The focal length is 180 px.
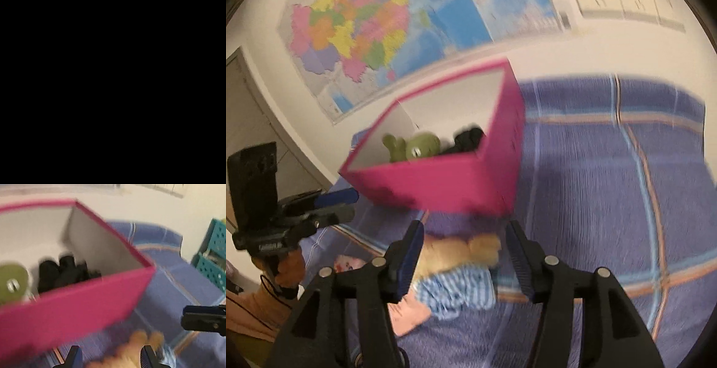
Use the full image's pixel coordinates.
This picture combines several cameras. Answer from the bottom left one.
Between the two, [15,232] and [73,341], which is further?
[15,232]

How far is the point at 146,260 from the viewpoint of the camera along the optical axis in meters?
0.228

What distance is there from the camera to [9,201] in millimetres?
282

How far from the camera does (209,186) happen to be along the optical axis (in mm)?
576

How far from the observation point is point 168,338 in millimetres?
266

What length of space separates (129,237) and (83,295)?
37.0 cm

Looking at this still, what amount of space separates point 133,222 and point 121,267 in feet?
0.890

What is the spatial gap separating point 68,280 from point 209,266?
818mm

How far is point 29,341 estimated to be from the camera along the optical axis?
0.157 metres

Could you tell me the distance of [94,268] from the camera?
0.330 metres

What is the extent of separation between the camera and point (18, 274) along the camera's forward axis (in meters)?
0.210

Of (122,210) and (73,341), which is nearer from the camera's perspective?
(73,341)

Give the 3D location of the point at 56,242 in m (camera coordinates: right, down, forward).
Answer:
(-0.127, -0.078, 0.382)

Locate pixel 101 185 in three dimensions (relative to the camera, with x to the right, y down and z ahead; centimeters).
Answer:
(-2.6, -21.7, 37.9)

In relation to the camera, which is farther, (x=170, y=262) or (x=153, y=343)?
(x=170, y=262)

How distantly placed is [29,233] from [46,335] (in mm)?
238

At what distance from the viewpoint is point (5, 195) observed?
26.9 cm
